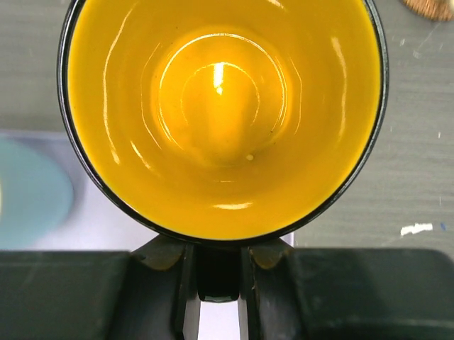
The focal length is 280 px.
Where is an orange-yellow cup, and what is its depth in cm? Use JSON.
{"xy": [223, 118], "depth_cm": 12.9}
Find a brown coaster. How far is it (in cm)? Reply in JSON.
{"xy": [433, 10], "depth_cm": 26.4}
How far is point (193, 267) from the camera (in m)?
0.09
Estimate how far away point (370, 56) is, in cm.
8.4
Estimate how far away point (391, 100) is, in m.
0.26
